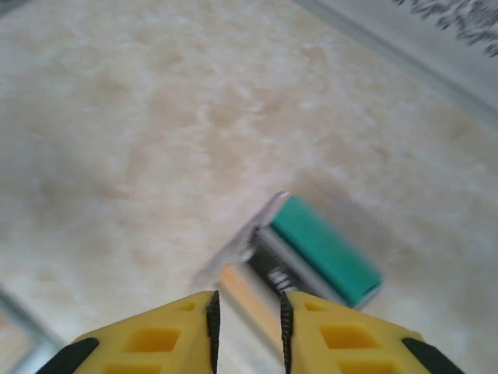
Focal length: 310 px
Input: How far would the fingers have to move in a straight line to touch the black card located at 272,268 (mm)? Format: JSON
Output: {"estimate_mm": 141}
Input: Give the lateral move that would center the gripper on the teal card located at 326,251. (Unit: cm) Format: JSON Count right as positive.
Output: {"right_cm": 5.6}
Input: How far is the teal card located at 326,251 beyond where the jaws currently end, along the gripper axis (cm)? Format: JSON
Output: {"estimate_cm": 11.2}
